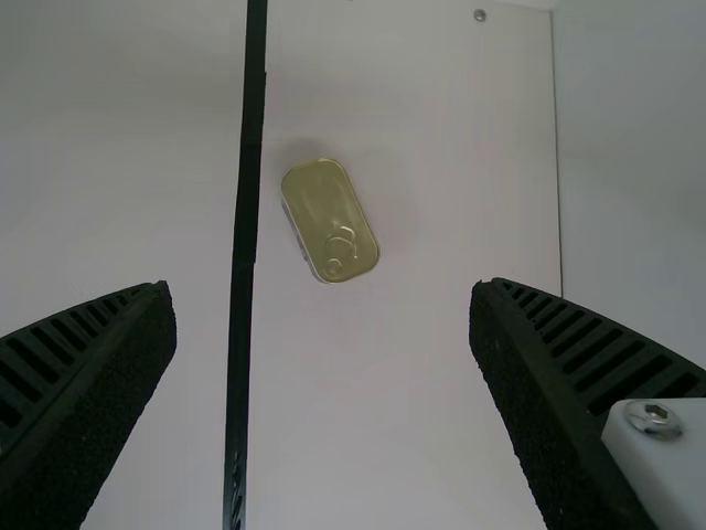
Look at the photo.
**The gold-lidded tin: how long in meters? Leave out the unit.**
0.099

**Tell me the width of the gold-lidded tin in the real world. Give it in meters. Leave out the unit.**
0.055

